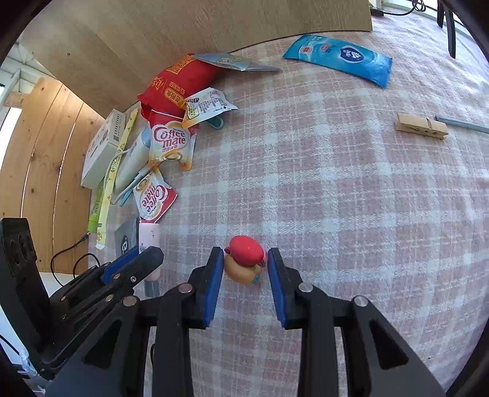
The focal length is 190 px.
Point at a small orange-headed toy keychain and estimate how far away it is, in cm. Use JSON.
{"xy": [245, 258], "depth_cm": 11.5}
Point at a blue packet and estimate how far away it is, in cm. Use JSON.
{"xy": [336, 54], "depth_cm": 13.7}
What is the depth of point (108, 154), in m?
0.272
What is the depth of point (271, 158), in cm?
15.5
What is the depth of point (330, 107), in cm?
13.9
